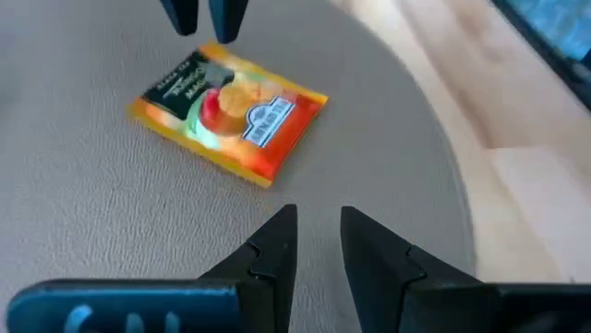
The surface at (87, 202) lies at a distance from the sachet seen at (231, 116) of about 70 mm.
The surface at (333, 206) and the surface at (500, 252) sit about 79 mm from each other.
The surface at (20, 182) sits 119 mm from the camera.
Seen from the camera, of the surface at (24, 191) and the surface at (502, 228) the further one is the surface at (502, 228).
The sachet seen at (231, 116) lies at roughly 145 mm from the camera.
The surface at (500, 252) has a depth from the camera of 134 mm.
Relative to the camera, the surface at (87, 202) sits at a depth of 119 mm.
From the lens, the surface at (333, 206) is about 134 mm away.
